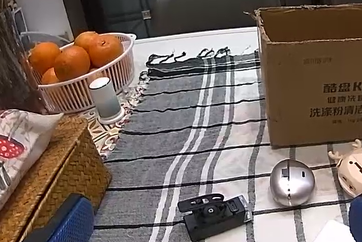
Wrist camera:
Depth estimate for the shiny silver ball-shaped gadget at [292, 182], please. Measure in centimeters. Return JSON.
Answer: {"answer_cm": 32.5}
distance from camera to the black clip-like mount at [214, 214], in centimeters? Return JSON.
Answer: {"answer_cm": 30.3}
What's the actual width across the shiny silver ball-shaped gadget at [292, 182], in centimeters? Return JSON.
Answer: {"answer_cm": 5.2}
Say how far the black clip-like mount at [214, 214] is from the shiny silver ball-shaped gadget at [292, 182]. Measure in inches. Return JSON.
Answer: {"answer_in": 3.6}
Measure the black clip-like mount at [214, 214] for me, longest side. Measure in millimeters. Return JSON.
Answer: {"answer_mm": 69}
